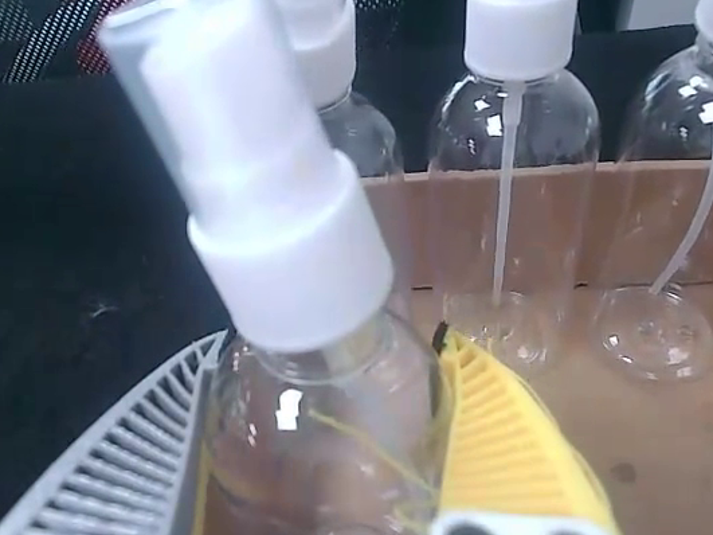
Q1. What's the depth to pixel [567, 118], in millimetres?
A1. Roughly 138 mm from the viewpoint.

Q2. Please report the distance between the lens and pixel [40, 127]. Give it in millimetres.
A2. I'd estimate 390 mm.

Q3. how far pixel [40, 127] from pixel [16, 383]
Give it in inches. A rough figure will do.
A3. Approximately 9 in.

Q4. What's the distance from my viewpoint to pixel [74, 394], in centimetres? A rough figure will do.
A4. I'd say 23 cm.

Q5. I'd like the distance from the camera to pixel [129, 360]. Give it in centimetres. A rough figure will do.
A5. 24 cm from the camera.

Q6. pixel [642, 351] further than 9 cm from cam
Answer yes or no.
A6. yes

